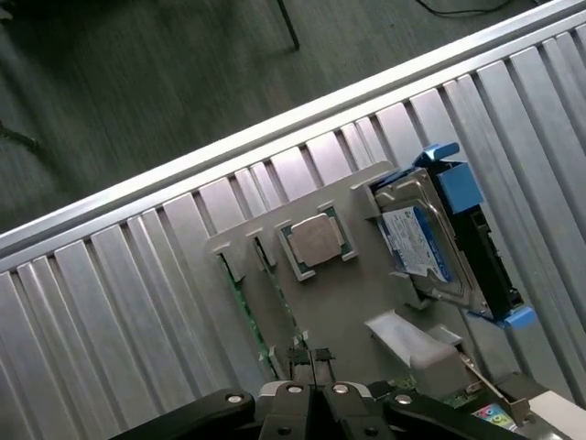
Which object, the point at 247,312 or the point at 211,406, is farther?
the point at 247,312

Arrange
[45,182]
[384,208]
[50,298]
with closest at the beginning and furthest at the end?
[384,208], [50,298], [45,182]

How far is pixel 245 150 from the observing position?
376 mm

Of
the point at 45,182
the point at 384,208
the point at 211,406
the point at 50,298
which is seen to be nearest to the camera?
the point at 211,406

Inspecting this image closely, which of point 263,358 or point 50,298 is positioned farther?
point 50,298

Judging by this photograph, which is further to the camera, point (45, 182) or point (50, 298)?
point (45, 182)

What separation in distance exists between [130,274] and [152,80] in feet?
3.484

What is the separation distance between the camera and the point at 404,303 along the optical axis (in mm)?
362

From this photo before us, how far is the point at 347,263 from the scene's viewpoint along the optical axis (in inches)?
14.23

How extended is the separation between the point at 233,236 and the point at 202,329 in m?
0.098

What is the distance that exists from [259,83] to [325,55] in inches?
9.91

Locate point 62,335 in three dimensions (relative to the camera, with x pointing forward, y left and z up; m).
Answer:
(0.357, 0.230, -0.111)

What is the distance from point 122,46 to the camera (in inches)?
48.29

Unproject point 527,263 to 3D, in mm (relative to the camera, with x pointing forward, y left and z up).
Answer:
(375, -247, -41)

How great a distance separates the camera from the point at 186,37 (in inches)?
48.63

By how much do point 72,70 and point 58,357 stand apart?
1201mm

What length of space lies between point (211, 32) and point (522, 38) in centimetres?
110.5

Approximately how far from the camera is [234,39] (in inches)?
48.83

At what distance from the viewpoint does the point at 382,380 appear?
331mm

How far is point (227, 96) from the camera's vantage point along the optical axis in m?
1.224

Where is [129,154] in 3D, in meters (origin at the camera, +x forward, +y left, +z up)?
(1.199, 0.544, 0.233)

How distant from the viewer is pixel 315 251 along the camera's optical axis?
347 mm

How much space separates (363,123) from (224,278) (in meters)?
0.214
